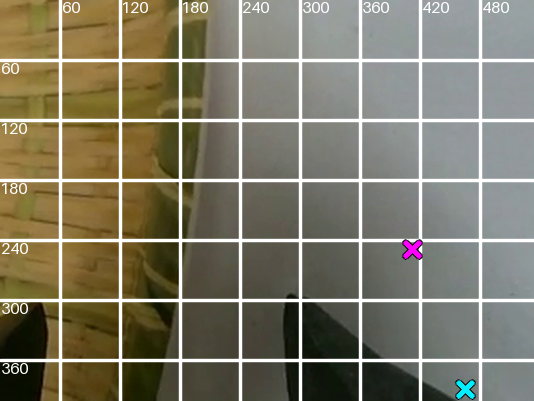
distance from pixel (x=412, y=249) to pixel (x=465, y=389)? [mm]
Approximately 30 mm.

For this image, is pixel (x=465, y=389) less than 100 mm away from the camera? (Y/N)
N.

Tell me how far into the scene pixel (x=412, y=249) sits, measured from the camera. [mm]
Approximately 151 mm.

